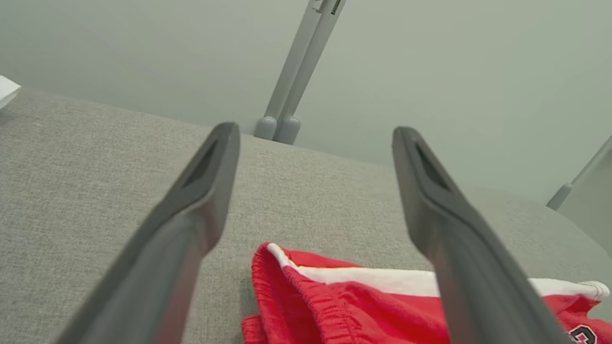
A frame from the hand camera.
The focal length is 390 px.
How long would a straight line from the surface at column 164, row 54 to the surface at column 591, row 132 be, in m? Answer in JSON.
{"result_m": 1.086}
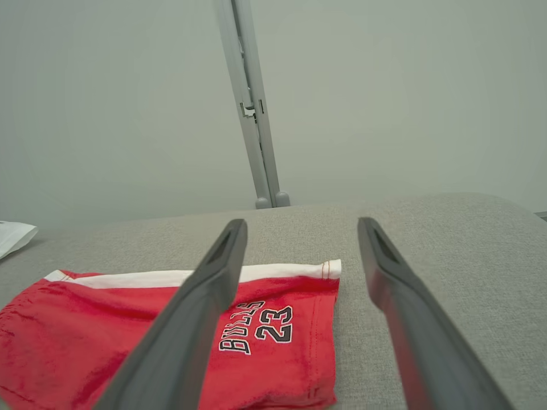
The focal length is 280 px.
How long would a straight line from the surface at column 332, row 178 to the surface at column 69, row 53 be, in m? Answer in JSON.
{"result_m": 0.700}
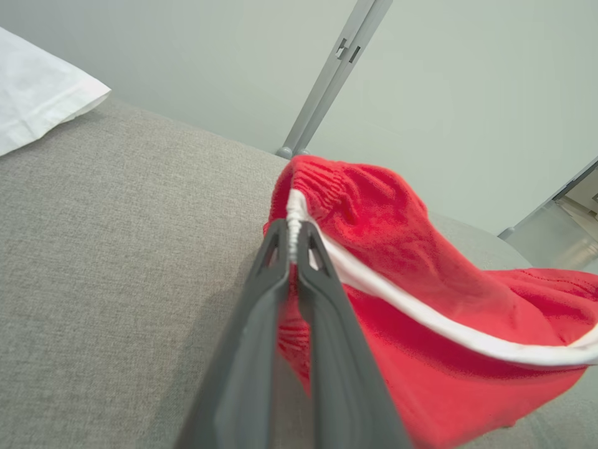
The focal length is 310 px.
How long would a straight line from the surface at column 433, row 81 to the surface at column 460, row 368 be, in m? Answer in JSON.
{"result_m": 0.703}
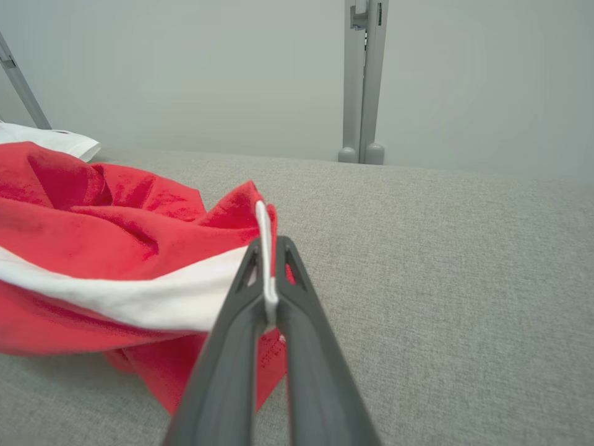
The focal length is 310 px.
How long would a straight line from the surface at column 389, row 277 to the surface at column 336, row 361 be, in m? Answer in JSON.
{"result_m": 0.173}
